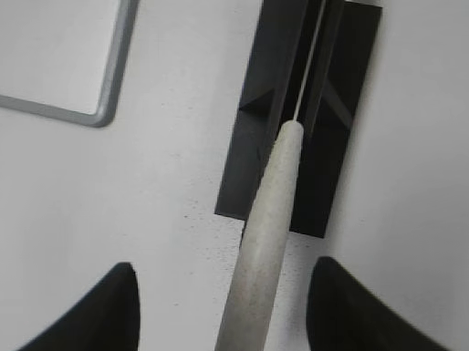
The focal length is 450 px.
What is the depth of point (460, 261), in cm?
29.8
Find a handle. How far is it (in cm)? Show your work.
Position in the image: (258, 266)
Edges: (235, 270), (277, 280)
Size in pixels = √((277 − 235)² + (280 − 270)²) = 43 px
Real size ≈ 1.7 cm
Distance = focal length × real size ÷ size in pixels = 450 × 1.7 ÷ 43 = 17.8 cm
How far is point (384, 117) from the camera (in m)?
0.298
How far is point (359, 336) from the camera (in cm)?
8.3
